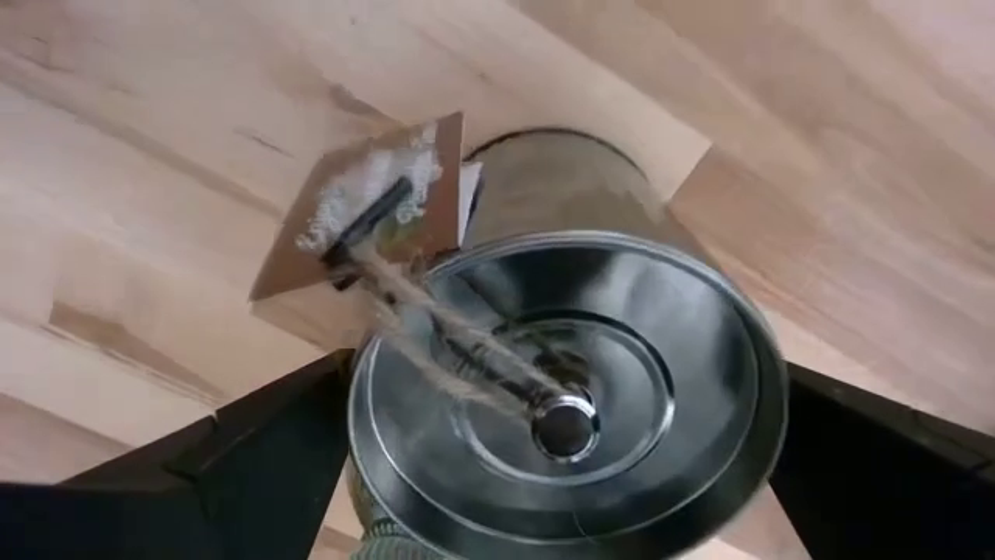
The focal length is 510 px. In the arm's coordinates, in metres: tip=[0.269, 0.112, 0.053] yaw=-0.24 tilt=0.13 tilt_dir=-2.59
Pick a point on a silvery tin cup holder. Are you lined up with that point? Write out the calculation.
Silvery tin cup holder: at (568, 381)
Where the gripper would land: (554, 369)
Offset right in the image ≈ 0.002 m
Offset up in the image ≈ 0.013 m (measured in the arm's xy plane; from this camera angle, the point appears below the landing spot)
Image right, in the arm's axes = (cos(yaw), sin(yaw)) = (cos(-0.24), sin(-0.24)) = (0.971, -0.238)
Image up, in the arm's axes = (-sin(yaw), cos(yaw)) = (0.238, 0.971)
Move = offset right * image right + offset up * image up = 0.002 * (0.971, -0.238) + 0.013 * (0.238, 0.971) = (0.005, 0.012) m
Target = tip + move = (0.269, 0.112) + (0.005, 0.012) = (0.274, 0.124) m
Length of the move = sqrt(0.005^2 + 0.012^2) = 0.013 m
Lined up (within 0.02 m)? 0.013 < 0.02, so yes
